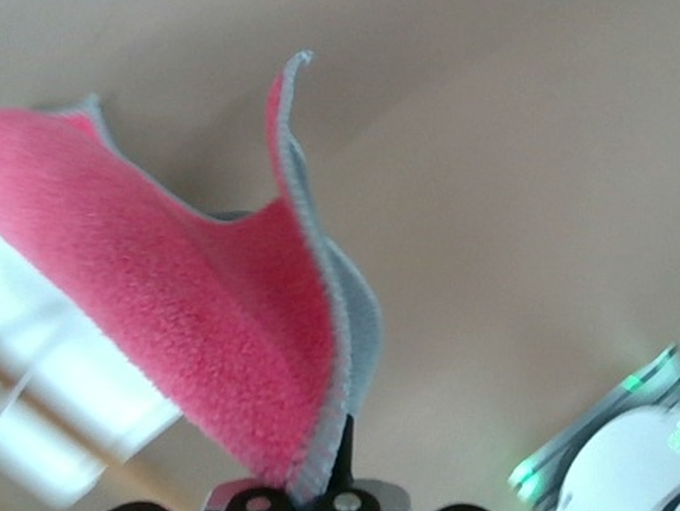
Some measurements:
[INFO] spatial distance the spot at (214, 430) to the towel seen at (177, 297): 38mm
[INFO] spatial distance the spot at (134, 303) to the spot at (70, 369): 275mm
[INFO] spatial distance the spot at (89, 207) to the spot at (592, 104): 410mm
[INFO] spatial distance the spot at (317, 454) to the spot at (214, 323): 46mm
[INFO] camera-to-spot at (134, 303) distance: 177mm
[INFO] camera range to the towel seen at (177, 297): 175mm
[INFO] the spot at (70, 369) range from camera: 421mm
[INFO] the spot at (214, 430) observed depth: 156mm
